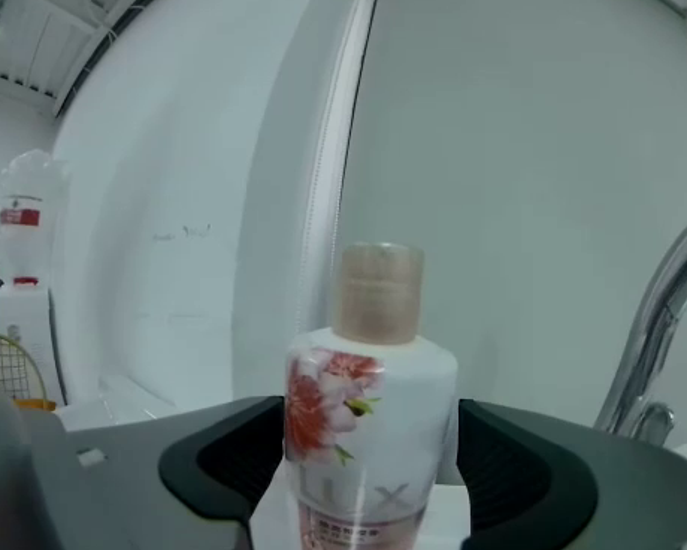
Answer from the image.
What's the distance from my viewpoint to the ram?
I can't find the ram in this picture.

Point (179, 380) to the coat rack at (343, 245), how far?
I don't see the coat rack anywhere in the frame.

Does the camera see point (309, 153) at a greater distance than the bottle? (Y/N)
Y

